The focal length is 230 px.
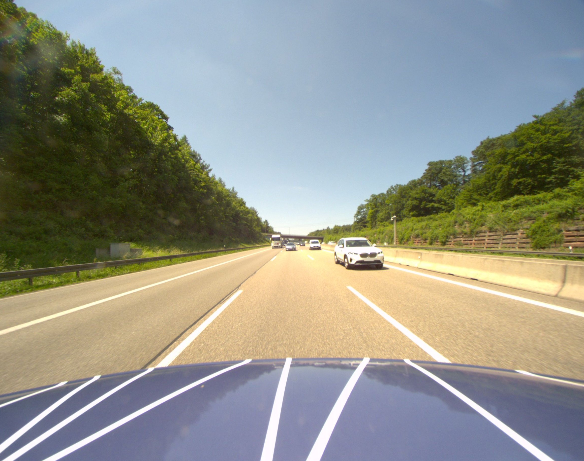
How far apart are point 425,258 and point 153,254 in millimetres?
20422

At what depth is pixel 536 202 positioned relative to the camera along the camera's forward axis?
3004 cm

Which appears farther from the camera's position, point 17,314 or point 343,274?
point 343,274

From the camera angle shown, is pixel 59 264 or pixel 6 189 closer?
pixel 59 264

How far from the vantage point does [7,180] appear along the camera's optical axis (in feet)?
52.8

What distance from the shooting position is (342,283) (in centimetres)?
885

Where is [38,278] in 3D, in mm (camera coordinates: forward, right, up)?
(8737, -9904, -1876)

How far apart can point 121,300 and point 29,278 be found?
15.7 ft

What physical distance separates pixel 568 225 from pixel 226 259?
120 ft

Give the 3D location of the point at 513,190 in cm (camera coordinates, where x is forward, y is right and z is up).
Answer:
(5001, 4712, 832)

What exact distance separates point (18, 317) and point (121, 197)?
72.4 feet

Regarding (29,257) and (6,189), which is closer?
(29,257)

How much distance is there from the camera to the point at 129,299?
7029 mm

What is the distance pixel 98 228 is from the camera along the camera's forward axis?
779 inches

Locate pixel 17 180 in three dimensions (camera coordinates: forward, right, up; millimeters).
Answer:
(16535, -19813, 3520)

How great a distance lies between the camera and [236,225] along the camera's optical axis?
74.9 m

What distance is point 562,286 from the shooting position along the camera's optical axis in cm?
551

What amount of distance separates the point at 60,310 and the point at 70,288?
4.61 meters

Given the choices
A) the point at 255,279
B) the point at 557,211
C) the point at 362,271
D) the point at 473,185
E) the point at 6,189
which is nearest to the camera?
the point at 255,279

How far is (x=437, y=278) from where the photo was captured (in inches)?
366

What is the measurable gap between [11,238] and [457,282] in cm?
2192

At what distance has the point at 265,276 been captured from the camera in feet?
36.1

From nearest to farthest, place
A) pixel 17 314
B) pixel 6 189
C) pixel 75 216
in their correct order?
pixel 17 314 → pixel 6 189 → pixel 75 216
